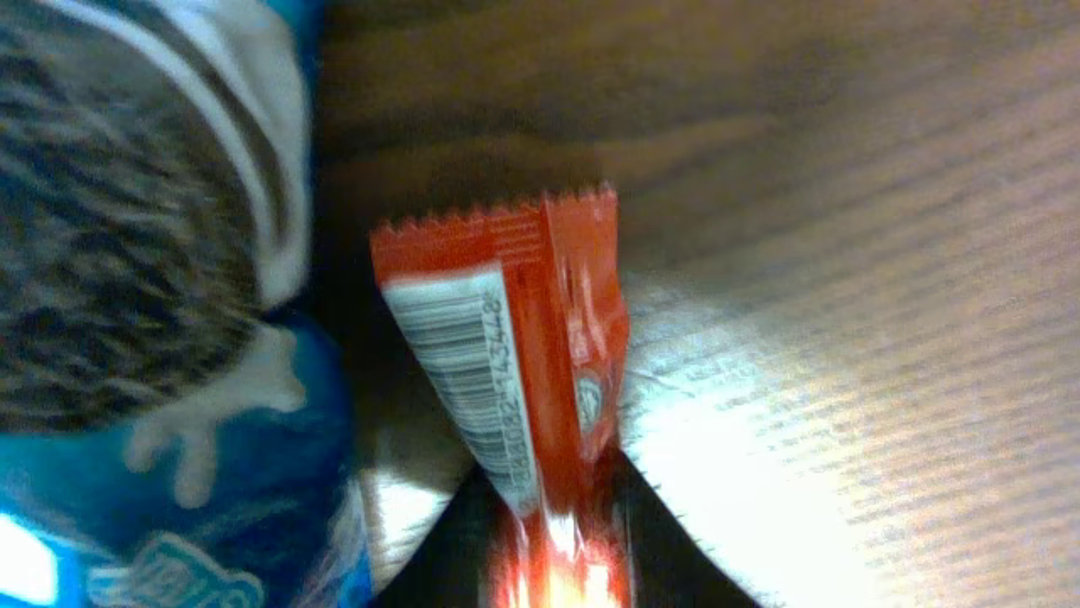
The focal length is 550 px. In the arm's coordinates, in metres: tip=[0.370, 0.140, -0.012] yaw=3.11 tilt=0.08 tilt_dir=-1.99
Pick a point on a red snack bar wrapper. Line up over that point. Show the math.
Red snack bar wrapper: at (496, 279)
Going straight down, the gripper lands at: (534, 502)
Offset right in the picture ≈ -0.005 m
Offset up in the picture ≈ 0.043 m
Picture right, in the arm's axes = (cos(yaw), sin(yaw)) = (cos(3.11), sin(3.11)) = (-1.000, 0.032)
Picture up, in the arm's axes = (-sin(yaw), cos(yaw)) = (-0.032, -1.000)
Move = offset right · picture right + offset up · picture up = -0.005 · (-1.000, 0.032) + 0.043 · (-0.032, -1.000) = (0.004, -0.043) m
Target = tip + move = (0.370, 0.140) + (0.004, -0.043) = (0.374, 0.097) m
Distance to move = √(0.004² + (-0.043)²) = 0.043 m
Lined up before the move (within 0.02 m)? 0.043 ≥ 0.02, so no
